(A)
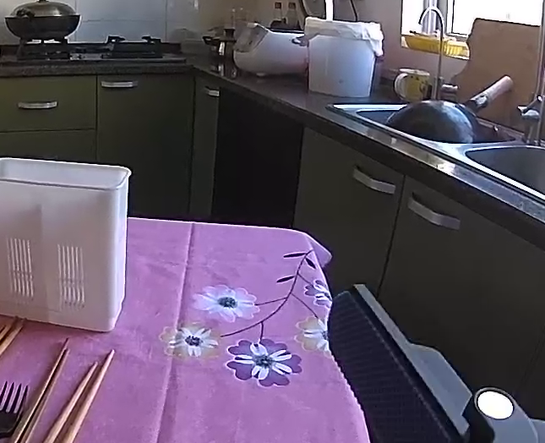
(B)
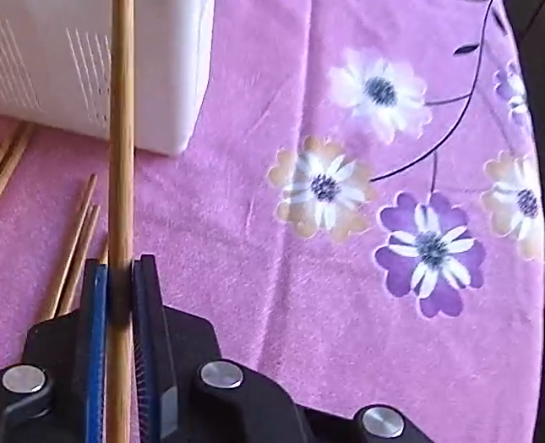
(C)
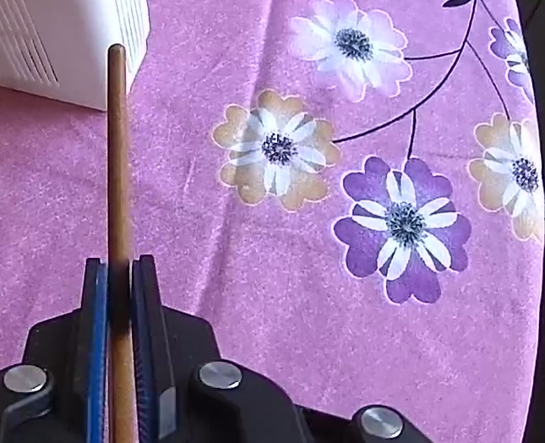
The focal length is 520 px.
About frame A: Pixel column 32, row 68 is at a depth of 1.725 meters.
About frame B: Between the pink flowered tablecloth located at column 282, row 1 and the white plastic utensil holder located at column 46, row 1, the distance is 0.209 meters.
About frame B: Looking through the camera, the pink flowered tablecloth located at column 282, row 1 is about 0.350 meters away.
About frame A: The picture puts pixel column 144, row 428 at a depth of 0.387 meters.
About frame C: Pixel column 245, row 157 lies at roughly 0.251 meters from the camera.
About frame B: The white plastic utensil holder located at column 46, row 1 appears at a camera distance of 0.179 meters.
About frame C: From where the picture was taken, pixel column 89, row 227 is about 0.228 meters away.
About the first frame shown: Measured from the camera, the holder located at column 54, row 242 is 0.447 meters away.
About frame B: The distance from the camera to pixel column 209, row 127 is 0.298 meters.
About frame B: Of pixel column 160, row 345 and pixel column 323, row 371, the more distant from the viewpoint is pixel column 323, row 371.
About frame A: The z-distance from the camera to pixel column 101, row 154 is 1.983 meters.
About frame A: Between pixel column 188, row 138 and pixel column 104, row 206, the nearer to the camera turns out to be pixel column 104, row 206.
